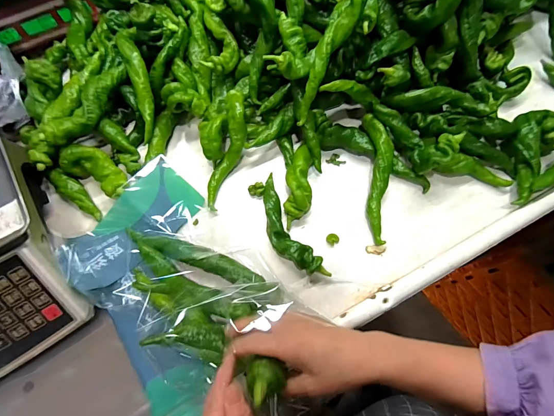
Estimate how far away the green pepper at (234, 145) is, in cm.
47.9
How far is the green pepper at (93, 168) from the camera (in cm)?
47.1
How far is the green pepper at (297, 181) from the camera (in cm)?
46.6
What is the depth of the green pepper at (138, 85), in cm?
47.9
